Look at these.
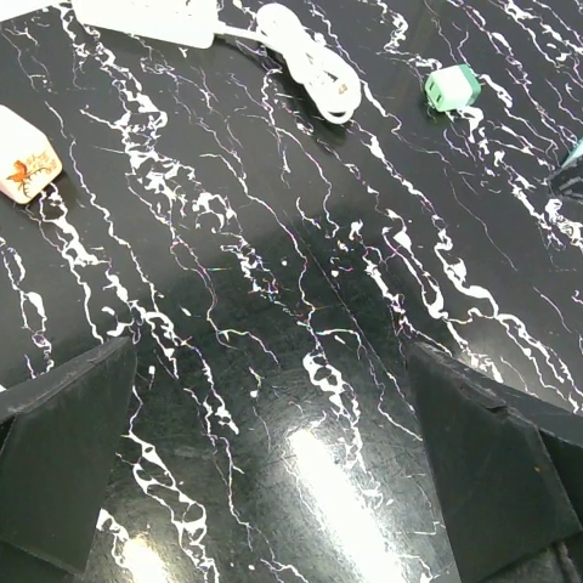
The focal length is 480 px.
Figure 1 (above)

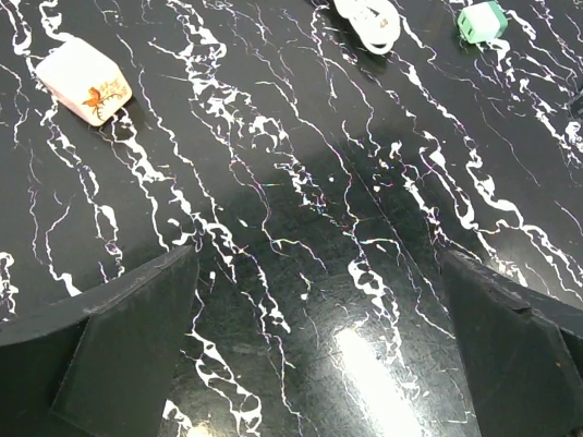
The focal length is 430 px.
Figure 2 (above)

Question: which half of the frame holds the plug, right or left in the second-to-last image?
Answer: Right

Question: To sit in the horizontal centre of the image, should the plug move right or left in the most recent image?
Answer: Left

